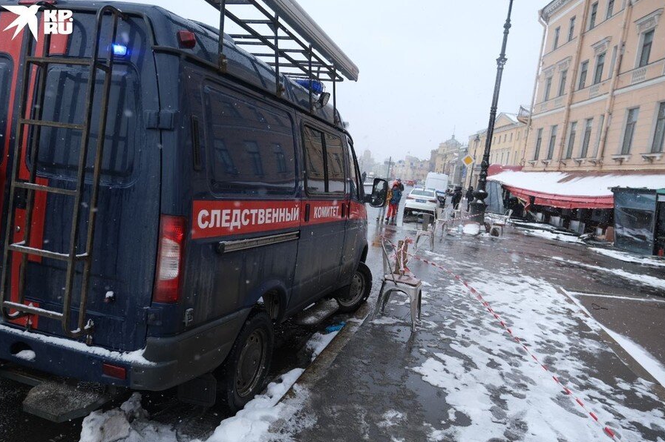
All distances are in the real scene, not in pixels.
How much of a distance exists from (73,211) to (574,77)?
2843cm

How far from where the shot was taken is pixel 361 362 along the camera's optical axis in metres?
4.09

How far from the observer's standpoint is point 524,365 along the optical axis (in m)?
4.49

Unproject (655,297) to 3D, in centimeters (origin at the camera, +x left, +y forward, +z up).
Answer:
(-673, 862, -158)

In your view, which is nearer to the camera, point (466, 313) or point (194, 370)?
point (194, 370)

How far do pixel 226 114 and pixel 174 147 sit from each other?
0.55m

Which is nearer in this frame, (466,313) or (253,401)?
(253,401)

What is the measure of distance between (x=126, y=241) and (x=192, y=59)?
108cm

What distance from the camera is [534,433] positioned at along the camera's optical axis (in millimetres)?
3211

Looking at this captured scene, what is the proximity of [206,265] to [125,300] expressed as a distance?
466 millimetres

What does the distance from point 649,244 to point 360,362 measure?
47.0 ft

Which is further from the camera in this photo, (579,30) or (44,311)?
(579,30)

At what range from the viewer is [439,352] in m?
4.59

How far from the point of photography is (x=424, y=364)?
4230 millimetres

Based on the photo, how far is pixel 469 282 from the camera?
26.5ft

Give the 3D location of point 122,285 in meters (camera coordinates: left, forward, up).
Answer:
(1.16, 2.32, -0.35)

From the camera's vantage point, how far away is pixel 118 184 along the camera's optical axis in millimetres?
2318

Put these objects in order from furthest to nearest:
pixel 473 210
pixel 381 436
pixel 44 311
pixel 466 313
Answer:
pixel 473 210 > pixel 466 313 > pixel 381 436 > pixel 44 311

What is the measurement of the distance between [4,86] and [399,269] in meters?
4.40

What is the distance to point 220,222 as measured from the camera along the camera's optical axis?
258 cm

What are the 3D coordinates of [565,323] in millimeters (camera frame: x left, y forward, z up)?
(-3504, 6229, -1544)

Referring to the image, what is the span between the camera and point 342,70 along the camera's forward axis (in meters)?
4.62

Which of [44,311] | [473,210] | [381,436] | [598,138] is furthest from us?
[598,138]
